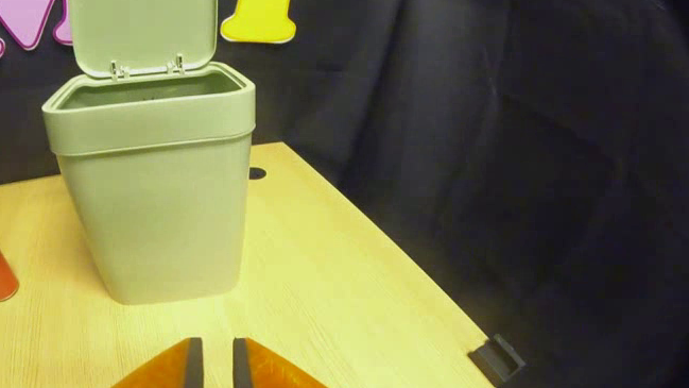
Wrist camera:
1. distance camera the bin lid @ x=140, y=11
31.6 cm
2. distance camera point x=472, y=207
74.3 cm
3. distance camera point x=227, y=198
31.6 cm
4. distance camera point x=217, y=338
32.9 cm
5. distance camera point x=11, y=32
28.9 cm
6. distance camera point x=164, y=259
31.7 cm
